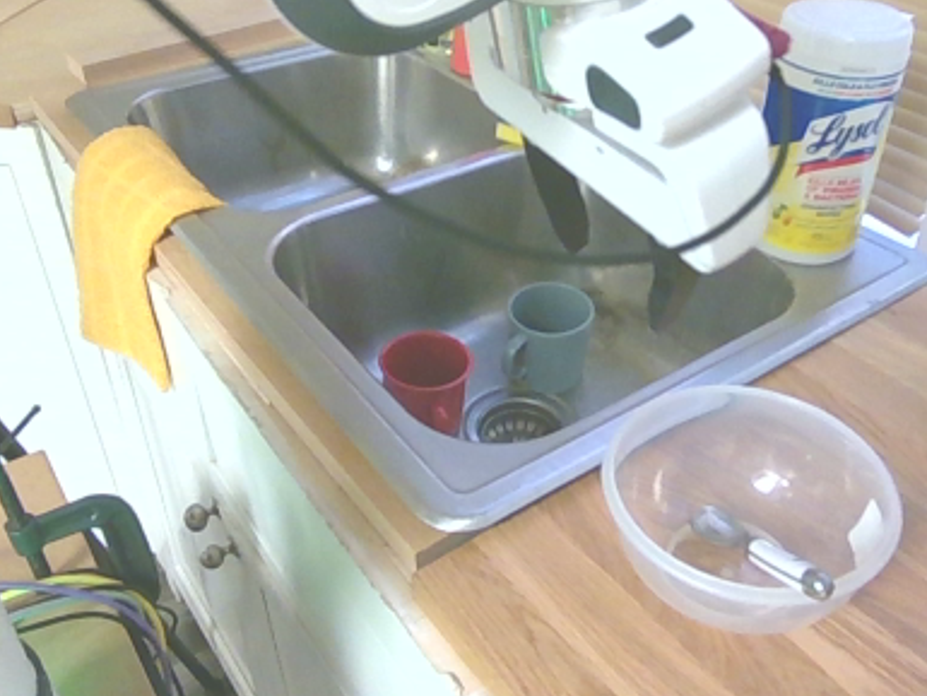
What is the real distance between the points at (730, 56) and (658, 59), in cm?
2.9
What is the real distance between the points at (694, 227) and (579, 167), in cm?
9.3
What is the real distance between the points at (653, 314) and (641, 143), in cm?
14.6
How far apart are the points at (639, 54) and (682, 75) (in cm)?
2.0
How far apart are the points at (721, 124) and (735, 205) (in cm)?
3.7
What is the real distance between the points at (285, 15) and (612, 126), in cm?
14.7
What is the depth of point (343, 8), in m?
0.33
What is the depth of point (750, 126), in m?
0.39
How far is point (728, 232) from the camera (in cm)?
41.1
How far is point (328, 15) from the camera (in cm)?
33.0
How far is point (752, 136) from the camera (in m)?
0.39
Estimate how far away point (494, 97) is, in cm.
52.7
